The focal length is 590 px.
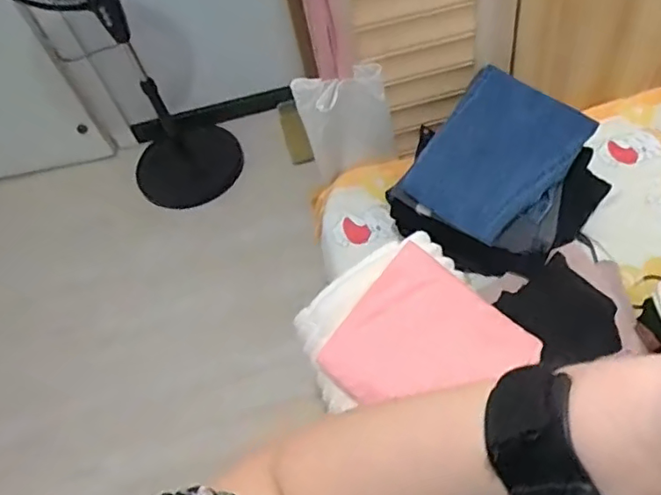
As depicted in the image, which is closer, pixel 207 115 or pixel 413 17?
pixel 413 17

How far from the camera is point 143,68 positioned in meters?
1.73

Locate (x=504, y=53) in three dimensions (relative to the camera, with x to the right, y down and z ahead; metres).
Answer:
(0.331, -0.365, 1.076)

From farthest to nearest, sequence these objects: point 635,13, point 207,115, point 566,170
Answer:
point 207,115, point 635,13, point 566,170

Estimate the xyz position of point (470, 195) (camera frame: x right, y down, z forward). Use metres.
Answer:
(0.242, -0.089, 0.988)

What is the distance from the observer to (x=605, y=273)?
3.202ft

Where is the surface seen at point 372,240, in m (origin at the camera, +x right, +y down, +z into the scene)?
(0.087, -0.015, 1.148)

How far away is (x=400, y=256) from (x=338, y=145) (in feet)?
0.93

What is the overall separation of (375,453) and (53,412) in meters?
1.49

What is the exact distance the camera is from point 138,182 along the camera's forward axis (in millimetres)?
1835

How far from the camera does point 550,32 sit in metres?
1.06

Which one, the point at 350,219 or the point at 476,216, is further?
the point at 350,219

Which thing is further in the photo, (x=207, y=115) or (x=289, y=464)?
(x=207, y=115)

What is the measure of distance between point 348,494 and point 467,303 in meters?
0.72

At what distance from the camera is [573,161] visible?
3.097 feet

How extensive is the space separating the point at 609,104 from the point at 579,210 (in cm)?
32.9

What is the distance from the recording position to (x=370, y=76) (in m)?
1.04

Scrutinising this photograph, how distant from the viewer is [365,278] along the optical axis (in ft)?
3.11

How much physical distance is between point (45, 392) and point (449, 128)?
115.6 centimetres

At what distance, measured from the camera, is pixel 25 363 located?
1.45m

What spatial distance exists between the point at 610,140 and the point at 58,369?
1.36 meters

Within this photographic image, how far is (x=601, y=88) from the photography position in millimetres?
1198

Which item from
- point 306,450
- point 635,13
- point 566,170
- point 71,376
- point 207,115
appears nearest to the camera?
point 306,450
